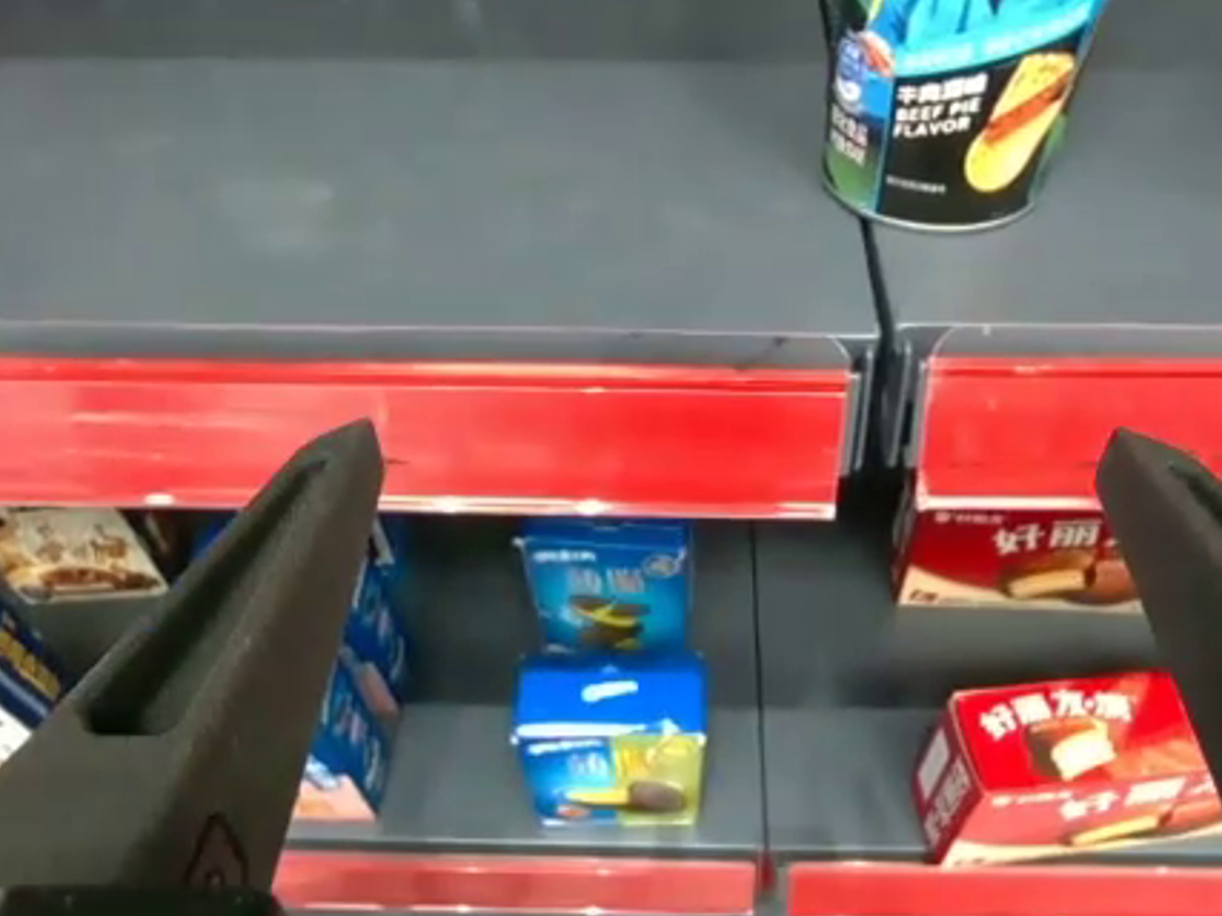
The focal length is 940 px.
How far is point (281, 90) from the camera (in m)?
0.32
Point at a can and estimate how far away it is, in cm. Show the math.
Location: (960, 38)
Edges: (830, 86), (1067, 103)
Span in the image = √((1067 - 830)² + (103 - 86)²) = 238 px
Physical span ≈ 6.1 cm
Depth = focal length × physical span / span in the image = 940 × 6.1 / 238 = 24.1 cm
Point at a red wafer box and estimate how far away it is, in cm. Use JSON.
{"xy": [1063, 771], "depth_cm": 49.0}
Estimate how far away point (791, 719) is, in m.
0.63
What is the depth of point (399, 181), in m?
0.28
